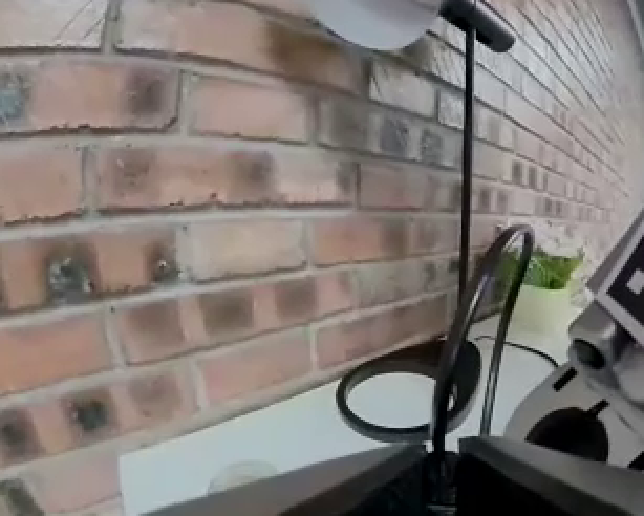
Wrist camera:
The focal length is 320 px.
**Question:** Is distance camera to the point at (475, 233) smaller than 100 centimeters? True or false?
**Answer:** True.

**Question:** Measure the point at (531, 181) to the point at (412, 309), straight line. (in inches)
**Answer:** About 16.3 inches.

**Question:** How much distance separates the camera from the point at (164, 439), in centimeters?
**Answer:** 27.3 centimeters, roughly.

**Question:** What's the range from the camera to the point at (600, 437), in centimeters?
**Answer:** It's roughly 8.8 centimeters from the lens.

